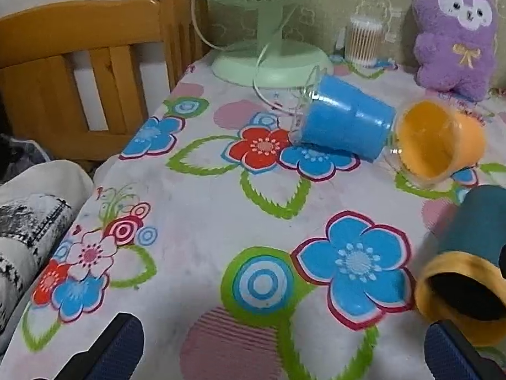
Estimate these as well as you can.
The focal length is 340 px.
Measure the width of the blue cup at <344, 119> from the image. approx. 2.9 inches
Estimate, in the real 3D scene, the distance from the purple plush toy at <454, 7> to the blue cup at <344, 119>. approx. 12.2 inches
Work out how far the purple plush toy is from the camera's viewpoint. approx. 14.6 inches
